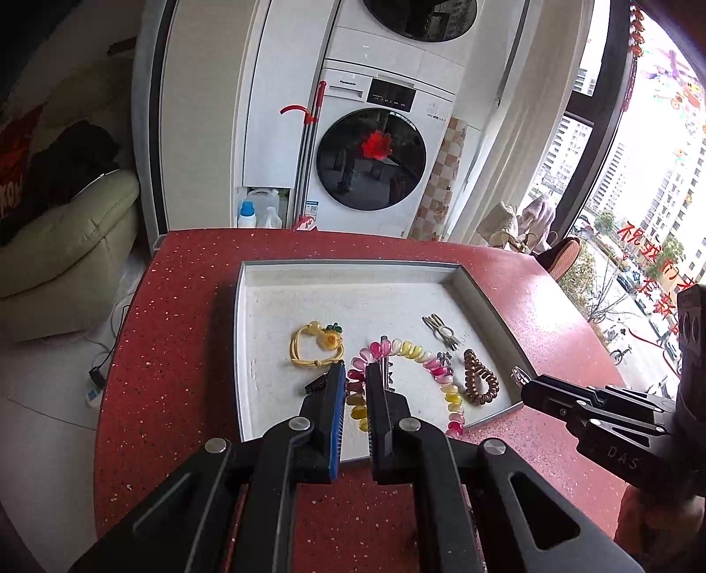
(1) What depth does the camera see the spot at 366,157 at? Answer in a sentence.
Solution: The spot at 366,157 sits about 1060 millimeters away.
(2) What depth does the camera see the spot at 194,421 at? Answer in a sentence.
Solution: The spot at 194,421 sits about 179 millimeters away.
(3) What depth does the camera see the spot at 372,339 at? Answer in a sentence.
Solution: The spot at 372,339 sits about 278 millimeters away.
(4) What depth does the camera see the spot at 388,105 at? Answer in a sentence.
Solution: The spot at 388,105 sits about 897 millimeters away.
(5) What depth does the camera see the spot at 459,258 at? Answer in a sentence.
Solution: The spot at 459,258 sits about 451 millimeters away.
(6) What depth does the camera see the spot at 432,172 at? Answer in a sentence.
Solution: The spot at 432,172 sits about 1213 millimeters away.
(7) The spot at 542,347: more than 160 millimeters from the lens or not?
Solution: Yes
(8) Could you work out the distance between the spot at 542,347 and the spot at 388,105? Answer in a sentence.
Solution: The distance is about 1046 millimeters.
